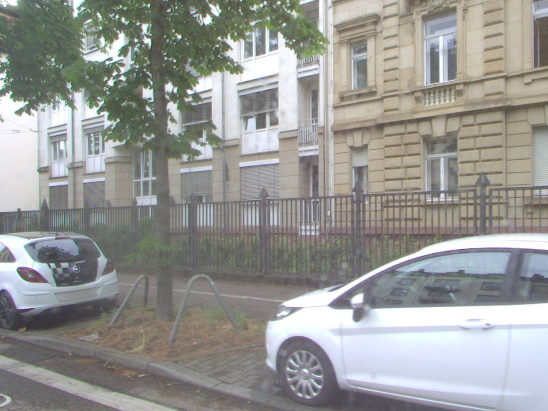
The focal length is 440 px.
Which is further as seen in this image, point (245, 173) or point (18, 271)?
point (245, 173)

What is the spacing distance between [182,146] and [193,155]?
1.71 feet

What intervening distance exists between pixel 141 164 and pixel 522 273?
2482 cm

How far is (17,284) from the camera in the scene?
7.35 meters

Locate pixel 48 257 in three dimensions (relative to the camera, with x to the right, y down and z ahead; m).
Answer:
(-3.59, 0.82, 7.58)

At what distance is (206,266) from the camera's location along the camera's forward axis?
38.9ft

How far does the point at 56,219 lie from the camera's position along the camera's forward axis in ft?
55.0

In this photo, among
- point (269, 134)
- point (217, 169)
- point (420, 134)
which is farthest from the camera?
point (217, 169)

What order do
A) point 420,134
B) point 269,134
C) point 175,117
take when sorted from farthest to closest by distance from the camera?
point 269,134 → point 420,134 → point 175,117

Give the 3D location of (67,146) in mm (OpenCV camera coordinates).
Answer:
(-12286, -3380, 28494)

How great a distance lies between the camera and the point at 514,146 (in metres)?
12.3

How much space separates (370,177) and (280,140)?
436 centimetres

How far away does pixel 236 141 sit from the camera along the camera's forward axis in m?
19.3

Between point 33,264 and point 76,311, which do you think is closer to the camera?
point 33,264

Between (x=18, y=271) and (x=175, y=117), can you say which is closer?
(x=175, y=117)

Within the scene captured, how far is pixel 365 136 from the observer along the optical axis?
15.5 m

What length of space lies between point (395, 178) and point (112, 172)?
653 inches

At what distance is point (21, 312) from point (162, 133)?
3577 millimetres

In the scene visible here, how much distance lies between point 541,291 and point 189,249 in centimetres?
1002

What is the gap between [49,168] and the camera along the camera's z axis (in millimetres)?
29168

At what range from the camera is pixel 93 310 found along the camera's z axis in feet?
28.2

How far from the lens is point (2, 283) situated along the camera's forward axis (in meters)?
7.58

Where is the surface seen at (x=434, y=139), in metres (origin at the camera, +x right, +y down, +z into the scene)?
(5.30, -2.10, 14.04)
